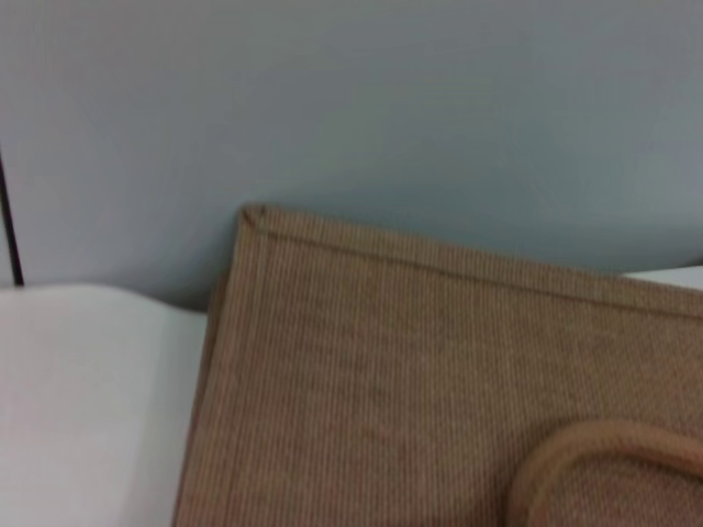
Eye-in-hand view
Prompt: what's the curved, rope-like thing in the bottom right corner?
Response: it looks like a handle.

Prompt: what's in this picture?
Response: a close-up of a brown woven fabric bag or bin with a rounded handle, sitting on a white surface in front of a plain grey panel.

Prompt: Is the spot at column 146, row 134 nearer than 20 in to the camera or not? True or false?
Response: true

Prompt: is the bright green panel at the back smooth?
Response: the panel at the back looks smooth, but it's grey rather than bright green.

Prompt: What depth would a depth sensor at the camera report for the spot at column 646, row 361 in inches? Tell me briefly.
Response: Close to 12 in.

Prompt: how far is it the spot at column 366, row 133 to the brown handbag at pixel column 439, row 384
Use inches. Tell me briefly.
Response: About 4 in apart.

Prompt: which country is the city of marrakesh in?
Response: marrakesh is in morocco.

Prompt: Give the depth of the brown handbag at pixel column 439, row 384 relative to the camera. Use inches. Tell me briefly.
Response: 10 in.

